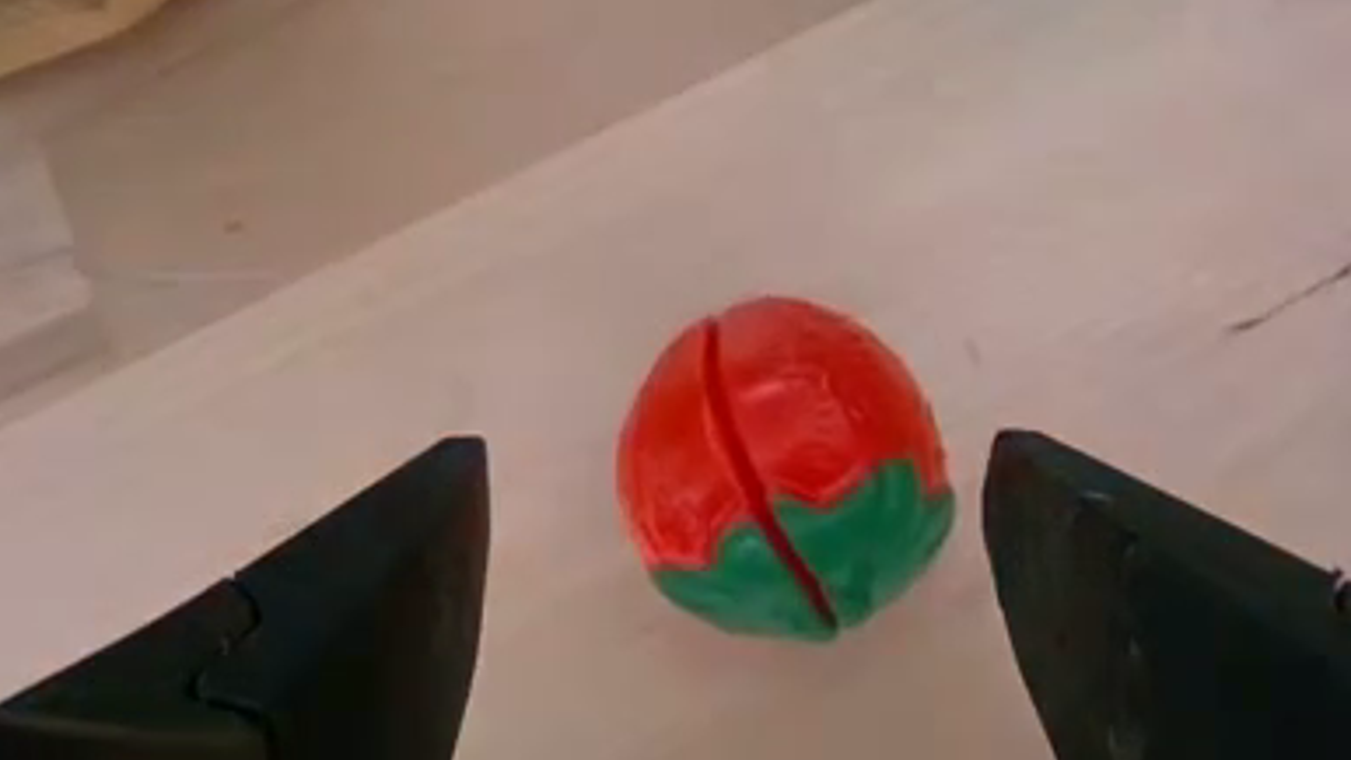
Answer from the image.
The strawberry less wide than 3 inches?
Yes
